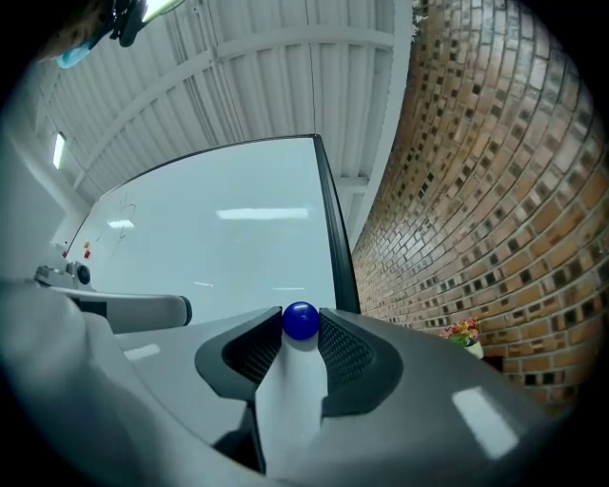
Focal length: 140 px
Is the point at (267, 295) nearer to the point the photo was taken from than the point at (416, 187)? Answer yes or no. yes
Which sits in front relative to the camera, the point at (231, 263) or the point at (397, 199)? point at (231, 263)
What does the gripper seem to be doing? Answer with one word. Grasping
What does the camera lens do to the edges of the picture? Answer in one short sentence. The wide-angle lens bends straight lines and leaves the corners dark.
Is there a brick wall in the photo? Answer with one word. Yes
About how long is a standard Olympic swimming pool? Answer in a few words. 50 metres
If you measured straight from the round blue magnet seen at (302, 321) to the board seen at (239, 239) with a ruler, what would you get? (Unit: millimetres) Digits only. 109
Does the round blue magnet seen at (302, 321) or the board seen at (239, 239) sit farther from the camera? board
